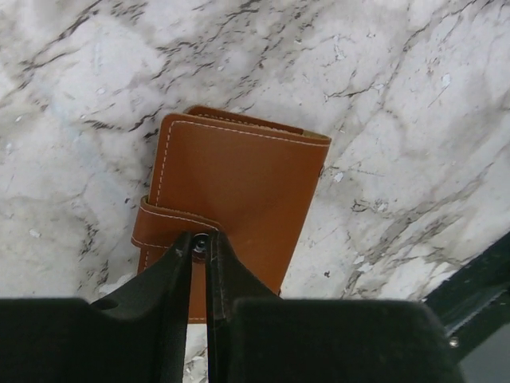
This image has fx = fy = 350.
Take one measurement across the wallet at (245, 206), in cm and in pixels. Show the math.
True size ≈ 7.0 cm
Edges: (150, 184), (303, 220)
Apparent size = sqrt((303 - 150)^2 + (220 - 184)^2) = 157 px
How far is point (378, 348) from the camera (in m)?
0.031
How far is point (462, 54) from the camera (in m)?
0.191
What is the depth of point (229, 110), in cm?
15.3
